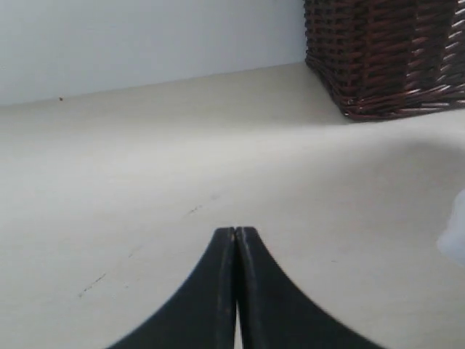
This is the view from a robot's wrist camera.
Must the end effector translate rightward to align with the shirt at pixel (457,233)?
yes
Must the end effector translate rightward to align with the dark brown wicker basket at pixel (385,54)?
yes
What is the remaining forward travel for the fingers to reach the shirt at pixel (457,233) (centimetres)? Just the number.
17.5
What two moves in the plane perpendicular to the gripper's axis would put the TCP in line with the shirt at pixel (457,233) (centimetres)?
19.8 to the right; 10.2 down
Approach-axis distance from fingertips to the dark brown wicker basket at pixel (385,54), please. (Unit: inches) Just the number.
13.6
